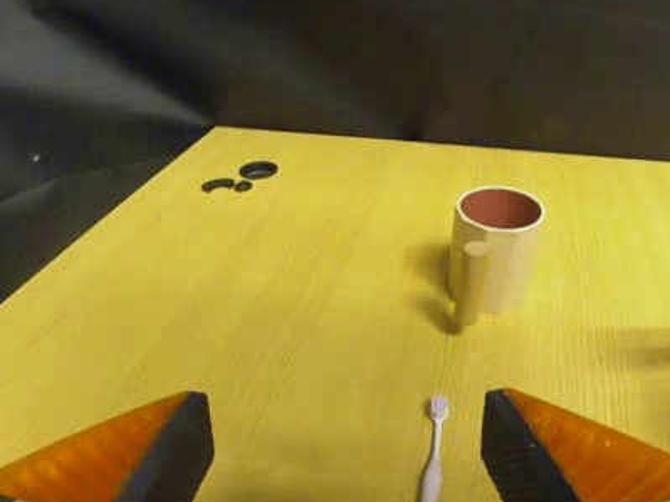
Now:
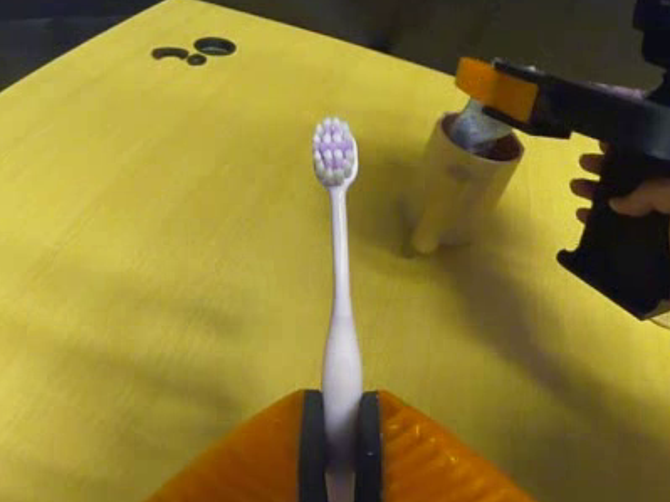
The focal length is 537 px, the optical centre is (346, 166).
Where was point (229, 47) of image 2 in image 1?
[271, 168]
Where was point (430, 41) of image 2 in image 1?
[456, 120]
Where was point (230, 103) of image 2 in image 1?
[279, 219]
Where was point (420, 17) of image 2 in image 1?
[440, 100]
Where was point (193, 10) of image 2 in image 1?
[234, 139]
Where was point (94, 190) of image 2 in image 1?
[167, 318]
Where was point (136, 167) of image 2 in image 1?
[202, 292]
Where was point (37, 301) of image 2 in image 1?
hidden
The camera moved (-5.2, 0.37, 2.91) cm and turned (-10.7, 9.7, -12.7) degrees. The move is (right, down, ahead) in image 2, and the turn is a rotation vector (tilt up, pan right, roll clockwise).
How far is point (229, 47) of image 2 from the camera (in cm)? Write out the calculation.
Same point in image 1: (271, 168)
Lens distortion: too large to triangulate
Estimated depth ≈ 64.5 cm
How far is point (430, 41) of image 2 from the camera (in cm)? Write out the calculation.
Same point in image 1: (456, 120)
Lens distortion: too large to triangulate
Estimated depth ≈ 67.2 cm
